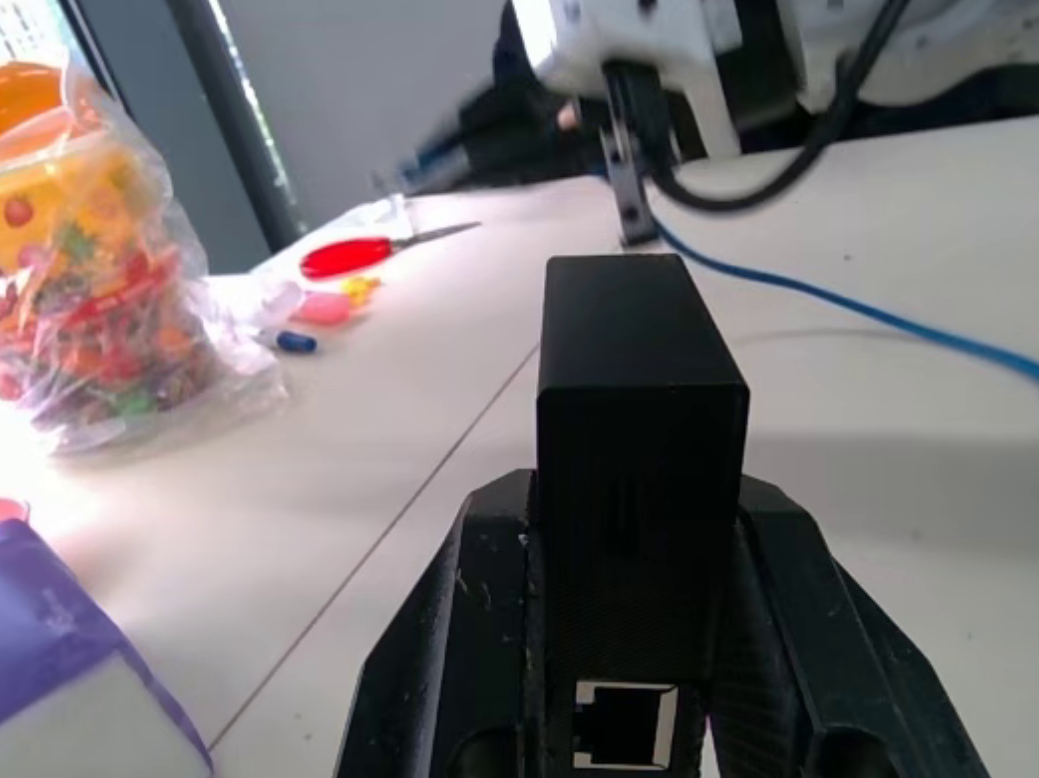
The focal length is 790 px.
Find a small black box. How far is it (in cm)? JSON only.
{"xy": [645, 393], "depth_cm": 7.3}
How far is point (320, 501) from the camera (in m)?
0.372
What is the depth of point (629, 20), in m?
0.198
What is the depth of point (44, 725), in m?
0.213
